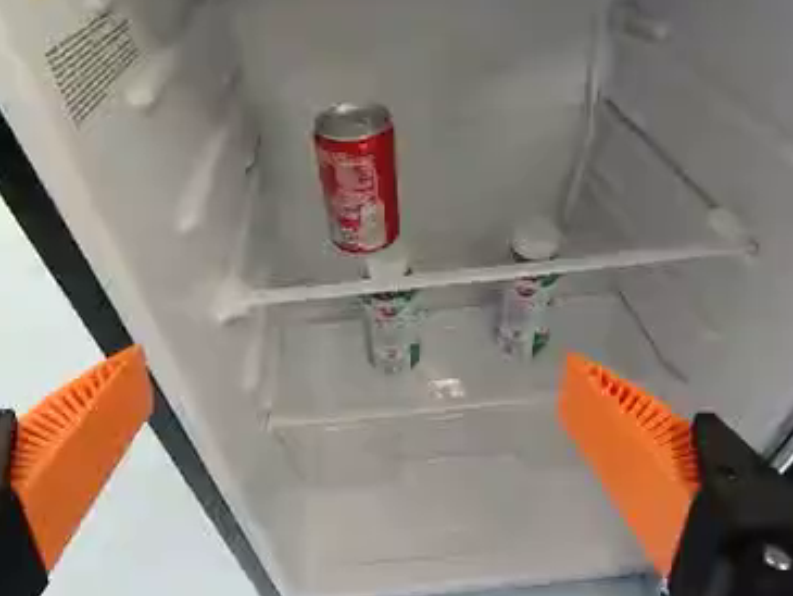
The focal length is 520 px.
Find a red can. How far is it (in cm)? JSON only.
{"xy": [353, 135], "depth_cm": 35.0}
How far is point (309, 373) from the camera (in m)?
0.54
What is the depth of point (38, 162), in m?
0.20
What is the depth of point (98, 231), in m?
0.23
